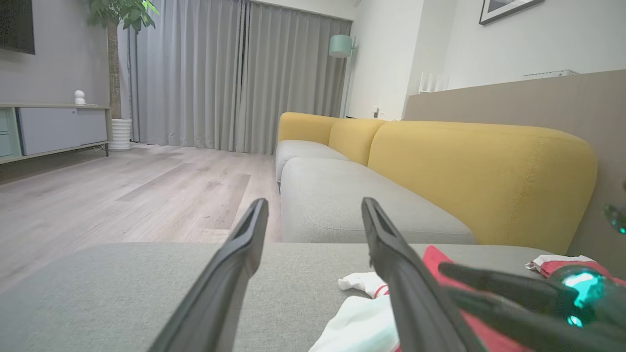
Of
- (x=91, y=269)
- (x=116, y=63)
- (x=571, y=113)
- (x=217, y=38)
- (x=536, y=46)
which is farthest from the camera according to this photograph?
(x=217, y=38)

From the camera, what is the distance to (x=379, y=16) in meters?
2.438

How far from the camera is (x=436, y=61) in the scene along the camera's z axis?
1.813 metres

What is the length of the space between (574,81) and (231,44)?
136.51 inches

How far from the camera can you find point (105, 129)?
7.311ft

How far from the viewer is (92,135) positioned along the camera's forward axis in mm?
2070

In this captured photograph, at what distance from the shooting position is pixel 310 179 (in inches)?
40.47

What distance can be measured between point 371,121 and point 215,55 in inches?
99.20

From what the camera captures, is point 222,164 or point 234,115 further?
point 234,115

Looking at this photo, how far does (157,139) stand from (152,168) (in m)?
1.445

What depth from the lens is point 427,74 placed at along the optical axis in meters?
1.825

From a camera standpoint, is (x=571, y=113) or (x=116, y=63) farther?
(x=116, y=63)

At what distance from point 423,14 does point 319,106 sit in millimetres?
1983

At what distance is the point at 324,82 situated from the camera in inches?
136.97

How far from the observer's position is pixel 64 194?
4.484 feet

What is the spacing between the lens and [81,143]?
1942 millimetres

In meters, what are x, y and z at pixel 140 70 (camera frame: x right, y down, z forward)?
(-2.259, -1.528, 3.028)

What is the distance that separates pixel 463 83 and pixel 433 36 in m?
0.454

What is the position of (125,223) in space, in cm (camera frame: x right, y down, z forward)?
(-93.0, 17.9, 115.7)

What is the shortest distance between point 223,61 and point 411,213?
3.388 metres

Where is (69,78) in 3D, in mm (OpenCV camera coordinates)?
(-2283, -1014, 2106)

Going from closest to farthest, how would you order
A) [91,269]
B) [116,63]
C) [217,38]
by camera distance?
1. [91,269]
2. [116,63]
3. [217,38]

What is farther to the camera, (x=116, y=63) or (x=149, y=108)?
(x=149, y=108)
